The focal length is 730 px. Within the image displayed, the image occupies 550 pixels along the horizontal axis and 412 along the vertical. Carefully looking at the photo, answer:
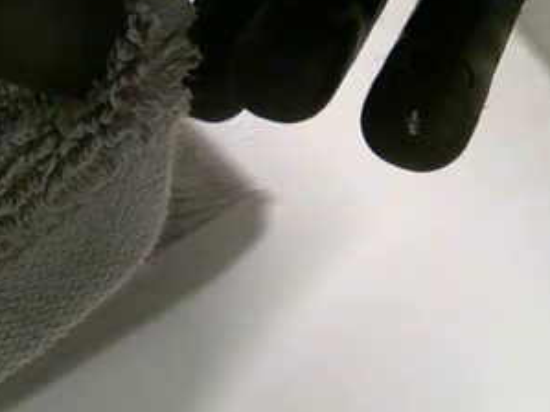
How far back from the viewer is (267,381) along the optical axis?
0.239 m

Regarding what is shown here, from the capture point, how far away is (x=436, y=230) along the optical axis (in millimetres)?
353

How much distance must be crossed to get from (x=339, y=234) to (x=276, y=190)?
33 mm

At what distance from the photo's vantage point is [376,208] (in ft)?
1.084

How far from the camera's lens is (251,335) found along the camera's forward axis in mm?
246

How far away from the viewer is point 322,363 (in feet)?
0.849

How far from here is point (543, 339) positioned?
36.1cm

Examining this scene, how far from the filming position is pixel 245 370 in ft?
0.772

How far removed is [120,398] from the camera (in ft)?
0.667

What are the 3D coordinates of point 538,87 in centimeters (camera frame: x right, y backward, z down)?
(19.3, -55.9, -8.9)

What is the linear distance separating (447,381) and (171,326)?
125 millimetres

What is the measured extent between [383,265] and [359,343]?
0.046 metres

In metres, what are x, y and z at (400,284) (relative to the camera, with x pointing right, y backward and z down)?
(0.051, -0.312, 0.032)

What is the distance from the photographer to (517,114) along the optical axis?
511mm

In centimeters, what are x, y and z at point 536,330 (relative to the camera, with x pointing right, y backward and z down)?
(12.2, -36.2, 5.8)
